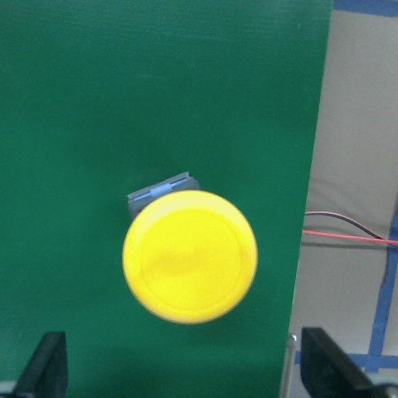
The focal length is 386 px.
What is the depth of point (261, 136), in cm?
17.5
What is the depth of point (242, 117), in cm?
17.4
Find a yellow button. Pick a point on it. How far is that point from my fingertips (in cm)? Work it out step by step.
Where the fingertips would meet: at (181, 337), depth ≈ 16.0 cm
Yellow button: at (189, 256), depth ≈ 13.9 cm
Forward = object depth − fingertip depth = 13.9 − 16.0 = -2.1 cm
Right of the fingertips ≈ 0.2 cm
Down from the fingertips ≈ -3.7 cm
Straight-line distance = √(forward² + right² + down²) = √((-2.1)² + 0.2² + (-3.7)²) = 4.3 cm
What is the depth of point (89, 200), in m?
0.176
